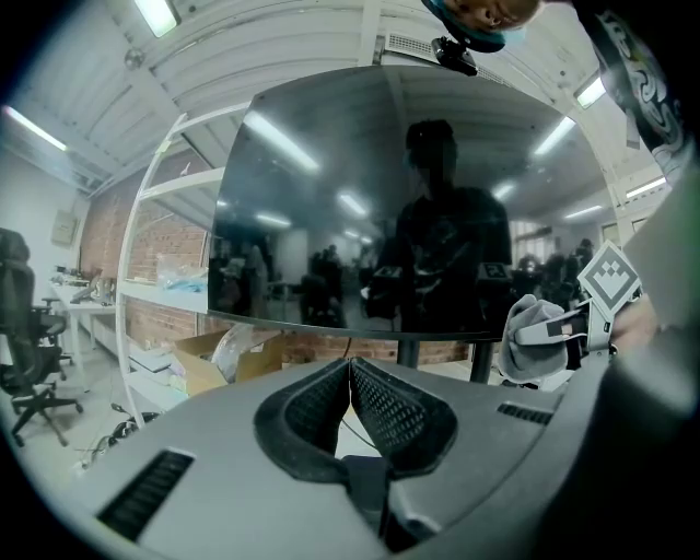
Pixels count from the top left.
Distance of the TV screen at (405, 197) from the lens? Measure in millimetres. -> 256 millimetres.
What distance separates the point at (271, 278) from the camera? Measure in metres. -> 0.301 metres, roughly.
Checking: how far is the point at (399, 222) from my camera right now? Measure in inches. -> Its depth is about 10.2 inches.
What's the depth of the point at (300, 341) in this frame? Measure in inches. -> Approximately 42.1 inches.
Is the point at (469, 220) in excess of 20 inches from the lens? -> no
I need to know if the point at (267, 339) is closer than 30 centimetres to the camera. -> no
